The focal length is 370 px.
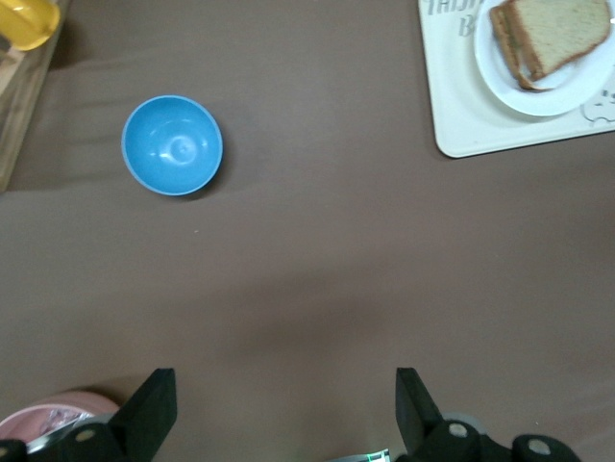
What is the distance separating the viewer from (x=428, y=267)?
2.002 ft

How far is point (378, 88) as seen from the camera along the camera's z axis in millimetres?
568

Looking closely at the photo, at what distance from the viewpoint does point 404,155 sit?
0.584 m

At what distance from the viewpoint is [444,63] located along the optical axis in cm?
56.8

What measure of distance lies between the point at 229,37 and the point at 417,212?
390mm

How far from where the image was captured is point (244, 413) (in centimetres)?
62.5

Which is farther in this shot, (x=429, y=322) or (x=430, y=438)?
(x=429, y=322)

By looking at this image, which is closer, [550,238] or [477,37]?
[477,37]

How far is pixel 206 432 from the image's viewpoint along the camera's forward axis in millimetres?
625

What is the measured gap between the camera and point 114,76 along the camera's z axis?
0.541 meters

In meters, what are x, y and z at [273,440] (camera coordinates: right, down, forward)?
(-0.064, 0.352, 0.635)

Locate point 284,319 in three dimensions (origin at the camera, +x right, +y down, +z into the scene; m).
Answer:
(-0.042, 0.136, 0.607)

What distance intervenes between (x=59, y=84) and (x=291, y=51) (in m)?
0.343

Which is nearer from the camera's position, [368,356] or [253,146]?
[253,146]

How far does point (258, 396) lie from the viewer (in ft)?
2.043

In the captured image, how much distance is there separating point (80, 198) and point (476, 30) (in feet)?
2.139

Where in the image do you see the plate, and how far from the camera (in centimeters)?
[577,93], 58.4 centimeters

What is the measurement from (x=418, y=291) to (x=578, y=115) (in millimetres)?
378
